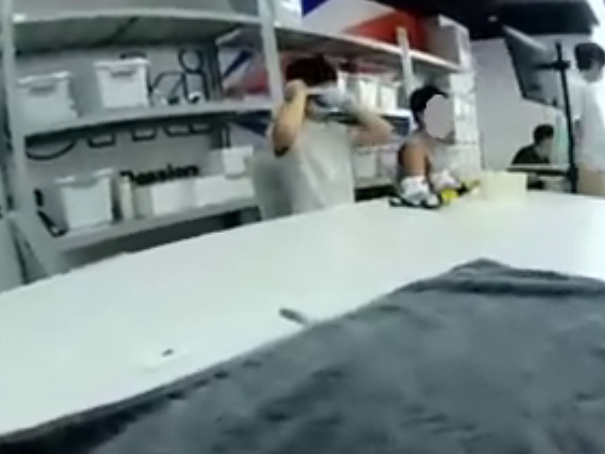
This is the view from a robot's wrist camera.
Q: What distance is pixel x=330, y=211 from the camera at? [feet]
A: 4.2
Q: how far away is pixel x=190, y=119 from the camera in this shot
[feet]
A: 9.7
Q: Find the distance between pixel x=476, y=203 and pixel x=345, y=412. [feet]
A: 3.9
